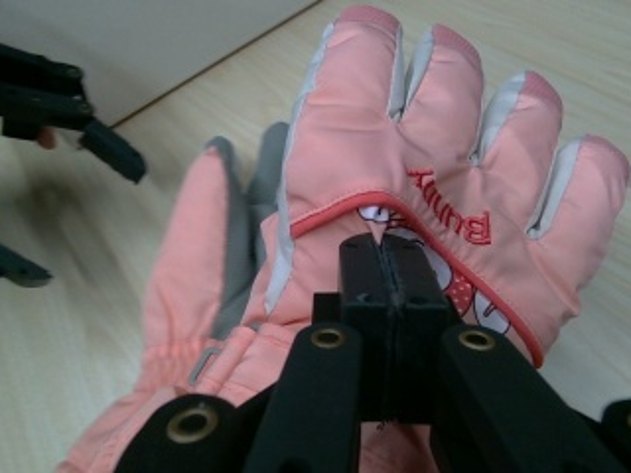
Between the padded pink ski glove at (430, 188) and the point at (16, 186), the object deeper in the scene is the point at (16, 186).
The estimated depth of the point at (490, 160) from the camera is 0.12 m.
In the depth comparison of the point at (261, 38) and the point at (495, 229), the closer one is the point at (495, 229).
